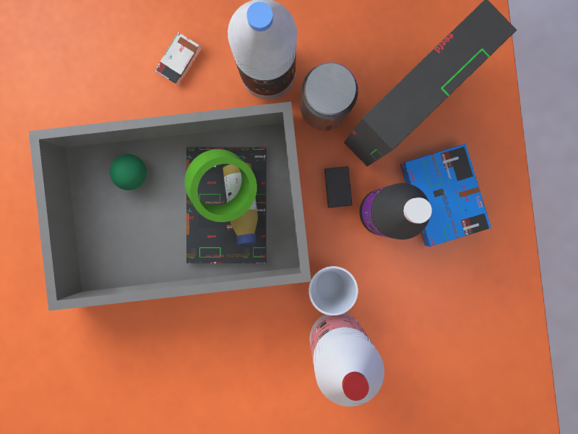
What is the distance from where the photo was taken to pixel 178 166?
42.49 inches

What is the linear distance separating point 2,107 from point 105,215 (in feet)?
0.79

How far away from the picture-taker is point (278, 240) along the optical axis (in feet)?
3.54

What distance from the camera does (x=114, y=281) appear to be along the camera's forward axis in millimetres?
1079

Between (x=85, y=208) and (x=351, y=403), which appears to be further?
(x=85, y=208)

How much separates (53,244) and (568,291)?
1.50 m

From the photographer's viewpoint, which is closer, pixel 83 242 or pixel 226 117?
pixel 226 117

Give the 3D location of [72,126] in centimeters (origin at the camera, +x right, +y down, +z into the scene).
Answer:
(-31.1, -12.9, 96.2)

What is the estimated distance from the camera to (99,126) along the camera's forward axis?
0.96 metres

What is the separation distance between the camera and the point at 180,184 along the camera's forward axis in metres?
1.08

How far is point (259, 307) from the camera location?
108.2 cm

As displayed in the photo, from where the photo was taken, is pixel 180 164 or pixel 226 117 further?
pixel 180 164

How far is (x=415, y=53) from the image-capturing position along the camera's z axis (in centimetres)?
108.2

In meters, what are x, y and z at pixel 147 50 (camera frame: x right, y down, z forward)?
(-0.230, -0.268, 1.082)

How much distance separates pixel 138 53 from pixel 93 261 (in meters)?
0.34

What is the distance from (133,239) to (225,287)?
0.21 meters

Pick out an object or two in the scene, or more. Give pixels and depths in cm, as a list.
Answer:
- box (178, 59): 105.6 cm
- bottle (345, 360): 81.2 cm

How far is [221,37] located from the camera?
1082 mm
